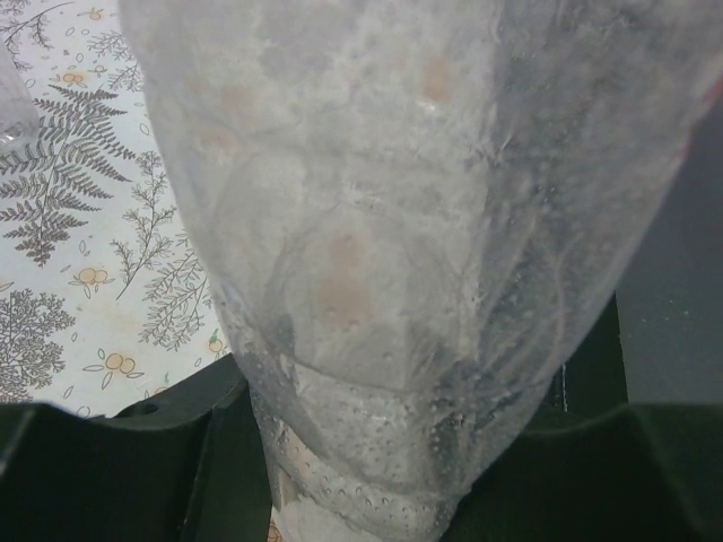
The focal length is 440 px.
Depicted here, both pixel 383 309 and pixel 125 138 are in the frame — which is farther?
pixel 125 138

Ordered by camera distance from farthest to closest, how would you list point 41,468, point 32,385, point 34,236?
point 34,236 > point 32,385 > point 41,468

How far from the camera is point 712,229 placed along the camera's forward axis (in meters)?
0.448

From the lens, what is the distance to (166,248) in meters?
0.301

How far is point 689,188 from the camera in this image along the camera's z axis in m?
0.469

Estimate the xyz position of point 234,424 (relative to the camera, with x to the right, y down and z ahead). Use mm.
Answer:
(-22, 28, 84)

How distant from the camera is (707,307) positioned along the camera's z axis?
0.402 metres

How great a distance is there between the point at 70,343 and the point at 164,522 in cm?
24.5

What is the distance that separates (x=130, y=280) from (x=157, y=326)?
3.7 cm

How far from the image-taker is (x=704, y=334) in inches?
15.20

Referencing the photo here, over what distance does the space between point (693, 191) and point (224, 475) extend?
563 mm

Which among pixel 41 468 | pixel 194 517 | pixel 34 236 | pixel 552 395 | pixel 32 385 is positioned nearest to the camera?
pixel 41 468

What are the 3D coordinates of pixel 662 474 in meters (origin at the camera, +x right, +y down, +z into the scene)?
(0.023, 0.015, 0.032)

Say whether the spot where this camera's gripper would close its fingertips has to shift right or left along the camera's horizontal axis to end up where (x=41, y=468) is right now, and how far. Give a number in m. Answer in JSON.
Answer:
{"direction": "left", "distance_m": 0.026}

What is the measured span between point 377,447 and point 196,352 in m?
0.247

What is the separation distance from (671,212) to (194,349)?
1.557ft

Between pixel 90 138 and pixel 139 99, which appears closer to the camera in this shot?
pixel 90 138

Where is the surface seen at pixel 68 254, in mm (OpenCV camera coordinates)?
(-184, -13, 283)

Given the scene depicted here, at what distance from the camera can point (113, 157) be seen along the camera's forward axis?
0.323 metres

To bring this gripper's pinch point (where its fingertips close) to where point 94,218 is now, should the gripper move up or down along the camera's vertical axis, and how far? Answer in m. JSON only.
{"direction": "up", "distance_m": 0.057}

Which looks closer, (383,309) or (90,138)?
(383,309)

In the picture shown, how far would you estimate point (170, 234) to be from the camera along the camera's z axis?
1.006 ft

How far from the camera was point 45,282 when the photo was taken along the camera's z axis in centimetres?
27.2

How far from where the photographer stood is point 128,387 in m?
0.257

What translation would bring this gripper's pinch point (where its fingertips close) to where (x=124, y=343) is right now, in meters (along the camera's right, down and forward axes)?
(-0.137, 0.024, 0.118)

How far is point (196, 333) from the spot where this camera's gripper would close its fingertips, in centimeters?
16.5
